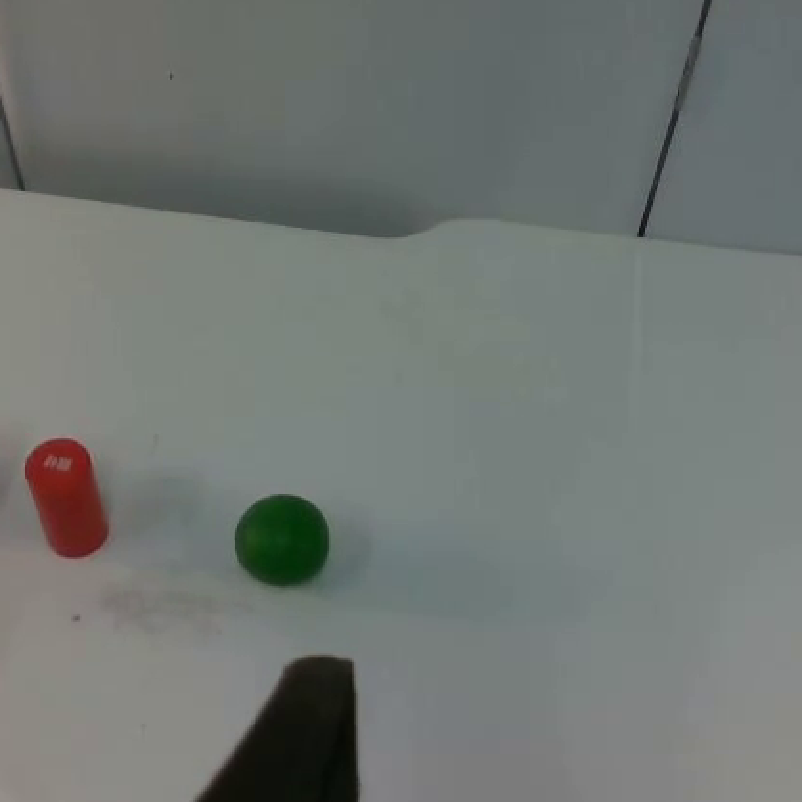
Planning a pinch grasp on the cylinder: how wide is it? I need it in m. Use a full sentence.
In reality, the cylinder is 0.026 m wide.
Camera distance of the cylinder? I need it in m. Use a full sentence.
Seen from the camera, the cylinder lies at a depth of 0.515 m.
